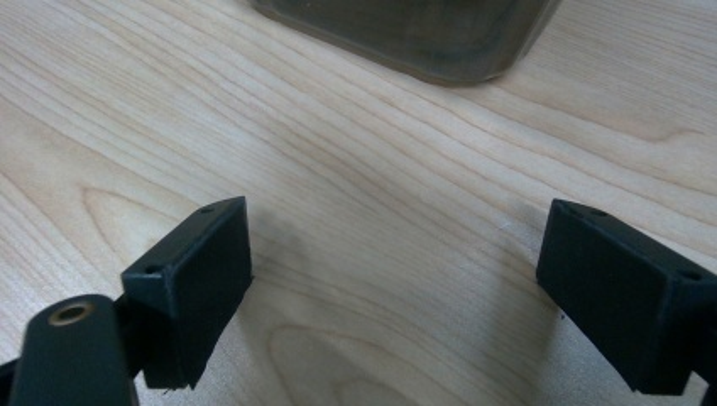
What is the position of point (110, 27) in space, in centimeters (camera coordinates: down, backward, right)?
(-7.2, -14.9, -10.1)

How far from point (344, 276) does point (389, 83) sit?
0.240 feet

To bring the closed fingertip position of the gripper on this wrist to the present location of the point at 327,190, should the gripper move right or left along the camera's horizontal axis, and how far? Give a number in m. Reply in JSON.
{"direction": "left", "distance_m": 0.018}

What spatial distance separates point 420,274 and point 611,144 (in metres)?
0.079

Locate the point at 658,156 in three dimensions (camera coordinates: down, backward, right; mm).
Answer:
(-15, -118, 97)

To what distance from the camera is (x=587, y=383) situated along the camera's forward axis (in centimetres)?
8.7

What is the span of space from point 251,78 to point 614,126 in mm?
128

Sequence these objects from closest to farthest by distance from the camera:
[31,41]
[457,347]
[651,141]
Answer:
[457,347] < [651,141] < [31,41]

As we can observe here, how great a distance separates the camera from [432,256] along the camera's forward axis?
10.3cm

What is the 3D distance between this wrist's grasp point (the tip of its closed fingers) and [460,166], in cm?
3.0

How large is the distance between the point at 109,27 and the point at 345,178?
0.122 meters

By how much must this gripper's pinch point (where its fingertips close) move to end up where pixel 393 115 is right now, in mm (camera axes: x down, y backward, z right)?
(-36, -14, 3)

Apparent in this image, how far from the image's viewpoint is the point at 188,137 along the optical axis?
4.84 inches

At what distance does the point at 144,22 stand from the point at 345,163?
11.0 cm

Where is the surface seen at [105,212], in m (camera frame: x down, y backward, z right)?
(0.003, -0.110, -0.076)

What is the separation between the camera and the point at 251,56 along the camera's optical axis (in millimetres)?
141

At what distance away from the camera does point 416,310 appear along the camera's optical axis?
3.78 inches

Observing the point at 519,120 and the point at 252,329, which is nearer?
the point at 252,329

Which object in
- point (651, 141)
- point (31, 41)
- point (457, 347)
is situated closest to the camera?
point (457, 347)

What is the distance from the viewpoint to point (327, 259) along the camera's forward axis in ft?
0.337

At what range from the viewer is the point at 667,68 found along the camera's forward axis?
13.6 centimetres

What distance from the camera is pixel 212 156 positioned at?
11.9cm

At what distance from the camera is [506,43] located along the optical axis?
0.119 m

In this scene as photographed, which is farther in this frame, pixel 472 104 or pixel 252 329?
pixel 472 104

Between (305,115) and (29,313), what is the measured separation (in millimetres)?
95

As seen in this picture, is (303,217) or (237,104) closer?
(303,217)

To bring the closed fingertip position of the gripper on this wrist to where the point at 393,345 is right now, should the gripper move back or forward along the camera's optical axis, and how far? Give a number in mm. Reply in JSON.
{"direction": "back", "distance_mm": 21}
